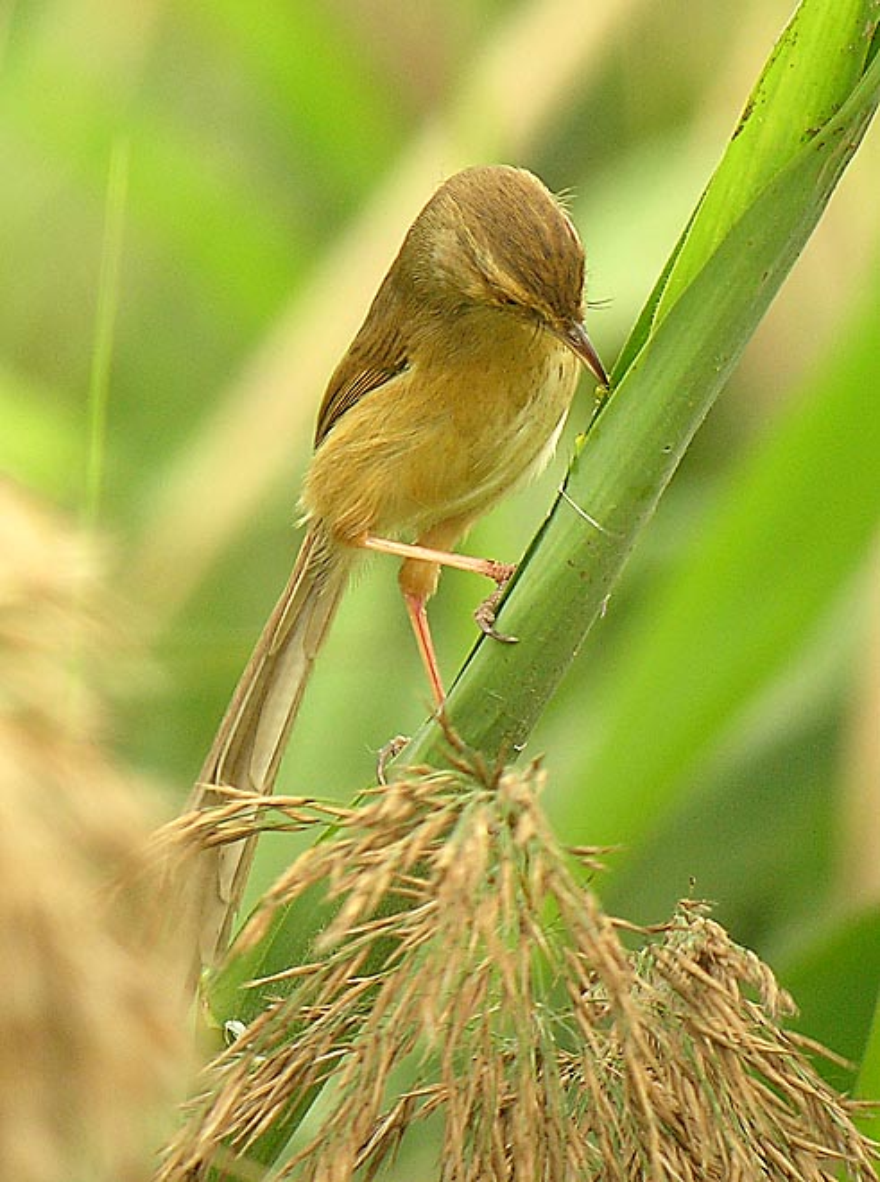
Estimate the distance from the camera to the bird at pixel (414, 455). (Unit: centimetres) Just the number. 37.1
